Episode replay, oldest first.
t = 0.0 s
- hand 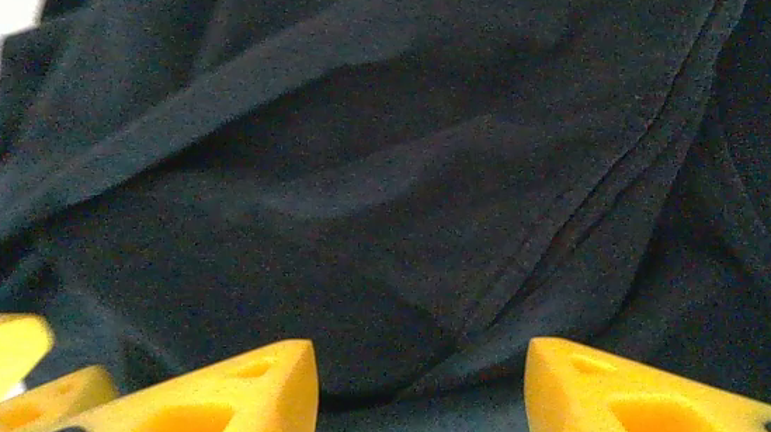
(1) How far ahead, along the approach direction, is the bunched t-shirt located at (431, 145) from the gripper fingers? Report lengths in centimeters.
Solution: 7.5 centimeters
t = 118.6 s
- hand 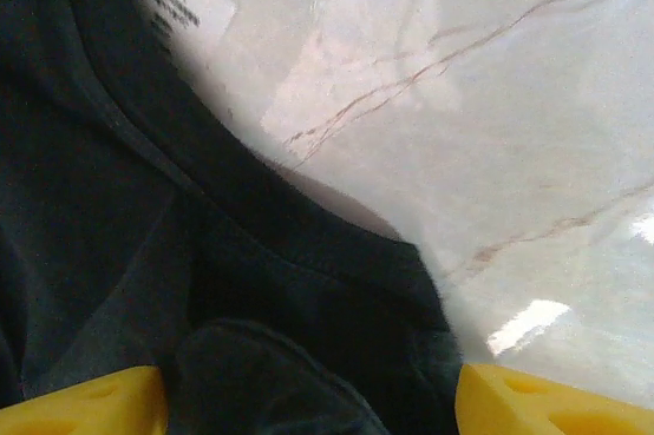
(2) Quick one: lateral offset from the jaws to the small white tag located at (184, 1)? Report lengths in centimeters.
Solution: 3.1 centimeters to the left
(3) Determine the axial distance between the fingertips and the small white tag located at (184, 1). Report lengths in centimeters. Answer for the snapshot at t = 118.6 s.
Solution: 5.8 centimeters
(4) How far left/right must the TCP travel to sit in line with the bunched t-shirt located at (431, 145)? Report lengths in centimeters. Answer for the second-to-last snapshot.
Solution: 0.4 centimeters to the right
